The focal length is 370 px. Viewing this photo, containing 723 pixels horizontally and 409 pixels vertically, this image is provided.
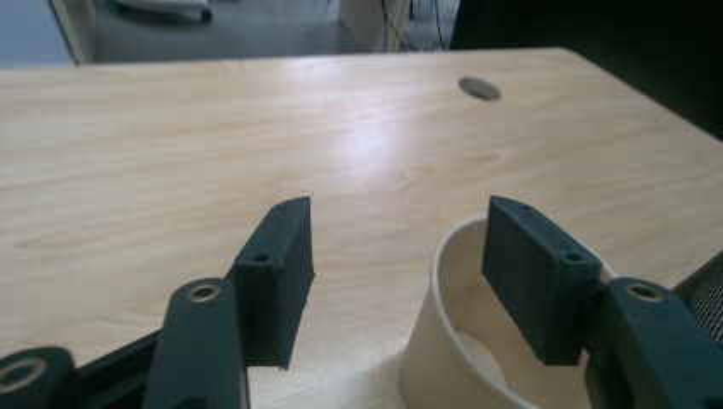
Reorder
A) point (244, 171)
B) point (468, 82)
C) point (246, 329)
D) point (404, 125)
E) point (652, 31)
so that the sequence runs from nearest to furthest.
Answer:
point (246, 329), point (244, 171), point (404, 125), point (468, 82), point (652, 31)

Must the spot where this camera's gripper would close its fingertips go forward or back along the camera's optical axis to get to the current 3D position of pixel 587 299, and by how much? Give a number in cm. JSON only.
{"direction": "back", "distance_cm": 4.2}

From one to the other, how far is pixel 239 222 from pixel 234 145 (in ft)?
0.243

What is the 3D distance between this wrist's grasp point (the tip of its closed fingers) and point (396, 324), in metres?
0.104

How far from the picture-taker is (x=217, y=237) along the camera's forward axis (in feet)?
0.710

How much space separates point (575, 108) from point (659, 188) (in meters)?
0.131

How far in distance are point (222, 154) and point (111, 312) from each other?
0.414 ft

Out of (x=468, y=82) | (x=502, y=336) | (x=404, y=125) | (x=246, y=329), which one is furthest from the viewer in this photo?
(x=468, y=82)

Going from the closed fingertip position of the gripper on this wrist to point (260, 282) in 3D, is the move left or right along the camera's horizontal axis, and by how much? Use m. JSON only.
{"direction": "left", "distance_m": 0.029}

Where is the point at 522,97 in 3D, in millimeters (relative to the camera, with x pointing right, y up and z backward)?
(182, 122, -420)

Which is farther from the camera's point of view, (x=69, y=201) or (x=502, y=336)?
(x=69, y=201)

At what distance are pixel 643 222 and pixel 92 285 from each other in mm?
389

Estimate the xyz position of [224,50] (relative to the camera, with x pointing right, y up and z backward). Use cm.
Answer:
(-59.6, 66.6, -158.9)

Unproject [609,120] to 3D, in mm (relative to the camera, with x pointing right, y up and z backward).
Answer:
(285, 98, -424)

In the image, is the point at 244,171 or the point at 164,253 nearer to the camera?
the point at 164,253

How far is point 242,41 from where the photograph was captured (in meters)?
1.679

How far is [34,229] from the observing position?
0.649ft

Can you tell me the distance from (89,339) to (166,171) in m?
0.114

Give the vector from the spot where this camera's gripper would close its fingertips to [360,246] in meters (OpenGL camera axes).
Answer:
(-0.011, -0.019, -0.118)

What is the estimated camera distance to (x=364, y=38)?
6.041ft

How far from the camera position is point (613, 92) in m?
0.480

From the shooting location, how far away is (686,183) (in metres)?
0.360

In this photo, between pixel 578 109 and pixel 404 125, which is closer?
pixel 404 125

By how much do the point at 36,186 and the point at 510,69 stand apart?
487mm

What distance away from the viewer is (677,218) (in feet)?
1.038

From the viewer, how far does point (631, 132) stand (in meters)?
0.414

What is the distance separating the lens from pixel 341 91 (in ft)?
1.163
